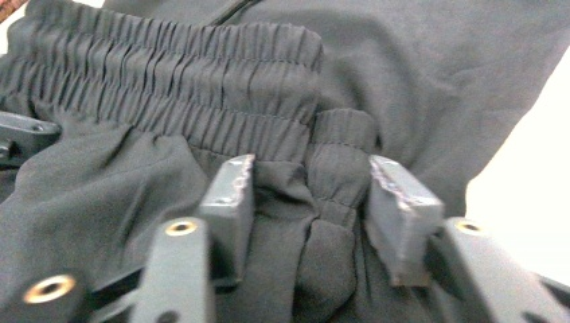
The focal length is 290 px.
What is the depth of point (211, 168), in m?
0.11
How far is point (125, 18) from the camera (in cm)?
15.1
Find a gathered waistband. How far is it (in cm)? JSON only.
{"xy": [202, 101], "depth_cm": 12.6}
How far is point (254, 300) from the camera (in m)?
0.08
